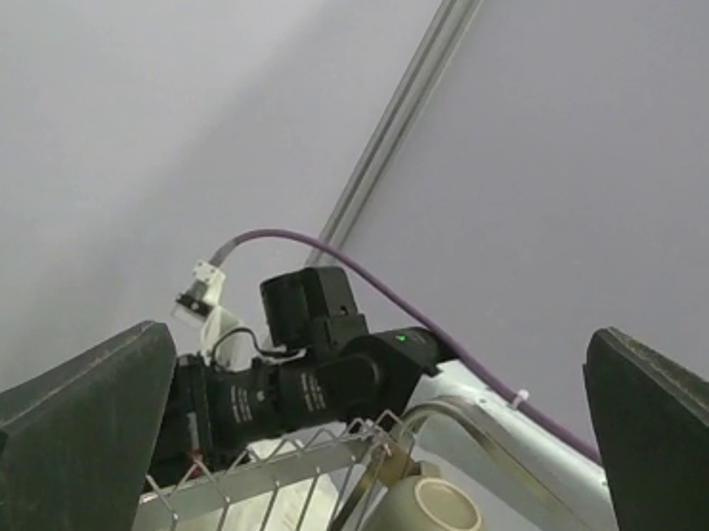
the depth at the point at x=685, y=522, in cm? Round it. 10 centimetres
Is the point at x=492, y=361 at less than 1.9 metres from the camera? yes
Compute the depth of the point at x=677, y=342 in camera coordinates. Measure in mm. 742 millimetres
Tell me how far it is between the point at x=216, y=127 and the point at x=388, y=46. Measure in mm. 247 millimetres
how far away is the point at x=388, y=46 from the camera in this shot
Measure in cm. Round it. 92 centimetres
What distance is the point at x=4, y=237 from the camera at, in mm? 732 millimetres
